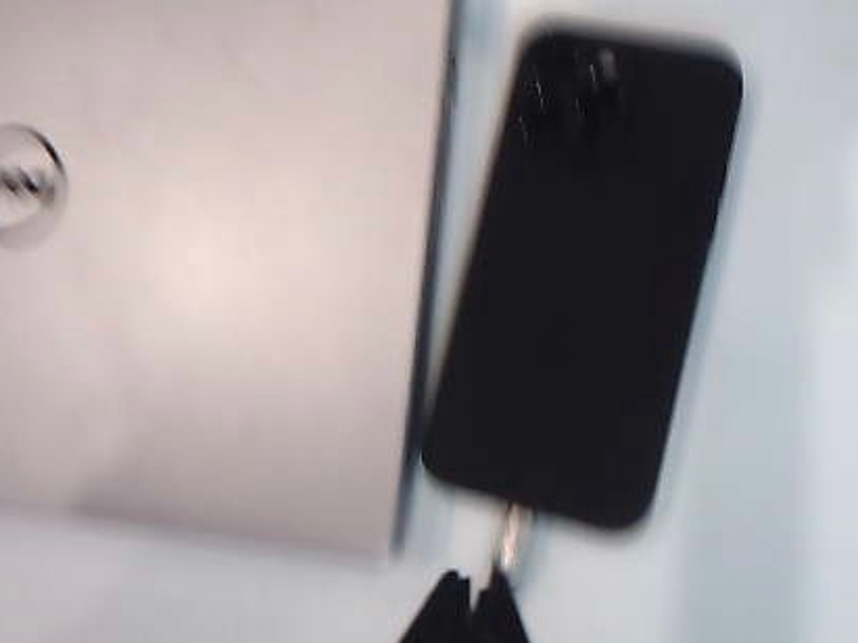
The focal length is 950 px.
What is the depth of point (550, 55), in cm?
33.5
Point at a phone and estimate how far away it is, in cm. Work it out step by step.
Location: (608, 174)
Opposite edges: (529, 507), (640, 37)
Apparent span = sqrt((640 - 529)**2 + (507 - 37)**2) = 483 px
Physical span ~ 16.3 cm
Depth = focal length * physical span / apparent span = 950 * 16.3 / 483 = 32.1 cm
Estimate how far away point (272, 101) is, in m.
0.34
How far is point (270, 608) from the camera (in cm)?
33.2
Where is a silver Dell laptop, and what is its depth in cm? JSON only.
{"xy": [168, 90], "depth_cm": 34.9}
